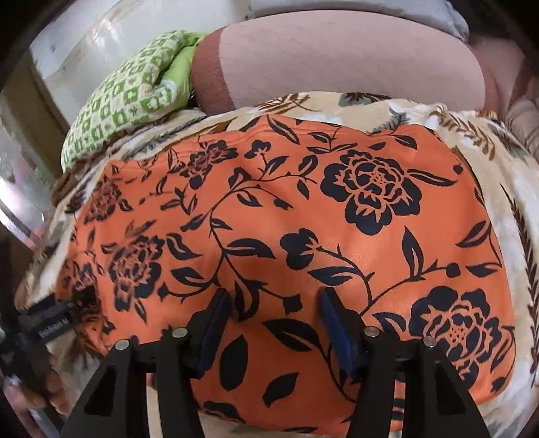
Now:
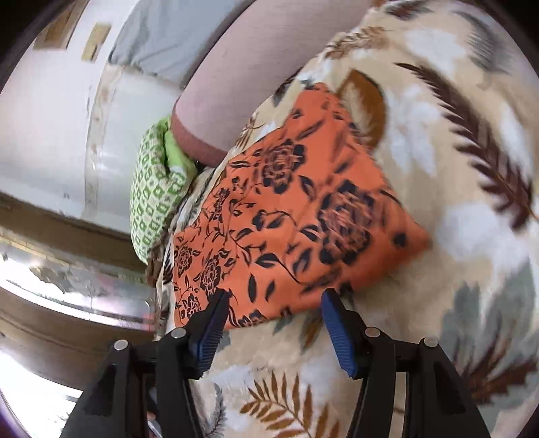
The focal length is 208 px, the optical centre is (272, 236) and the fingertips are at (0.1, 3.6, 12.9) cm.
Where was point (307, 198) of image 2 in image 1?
[407, 270]
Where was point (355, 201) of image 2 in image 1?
[479, 323]
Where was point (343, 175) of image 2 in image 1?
[476, 279]
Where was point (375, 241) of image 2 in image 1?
[480, 380]
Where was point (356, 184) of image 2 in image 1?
[489, 304]
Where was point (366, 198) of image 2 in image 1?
[493, 328]
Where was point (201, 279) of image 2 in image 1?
[114, 259]
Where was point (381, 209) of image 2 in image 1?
[499, 348]
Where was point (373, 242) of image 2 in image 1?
[476, 378]
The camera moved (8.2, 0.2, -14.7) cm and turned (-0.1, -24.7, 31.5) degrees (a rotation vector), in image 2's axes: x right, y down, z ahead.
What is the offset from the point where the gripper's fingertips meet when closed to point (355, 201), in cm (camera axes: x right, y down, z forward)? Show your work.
Match in image 1: (479, 323)
Lens distortion: too large to triangulate
Estimated depth: about 15.4 cm
Right of the camera: about 6.6 cm
Down from the camera: about -2.8 cm
From the fingertips = (right, down, depth) - fingertips = (6.6, -2.8, 15.4) - (0.1, 3.6, 12.9) = (6.5, -6.4, 2.5) cm
Would closing now pinch that exact spot? no
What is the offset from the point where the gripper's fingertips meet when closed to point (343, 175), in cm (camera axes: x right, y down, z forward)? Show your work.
Match in image 1: (476, 279)
Lens distortion: too large to triangulate
Estimated depth: about 17.0 cm
Right of the camera: about 6.2 cm
Down from the camera: about -5.4 cm
From the fingertips = (right, down, depth) - fingertips = (6.2, -5.4, 17.0) - (0.1, 3.6, 12.9) = (6.1, -9.0, 4.1) cm
Would closing now pinch that exact spot? no
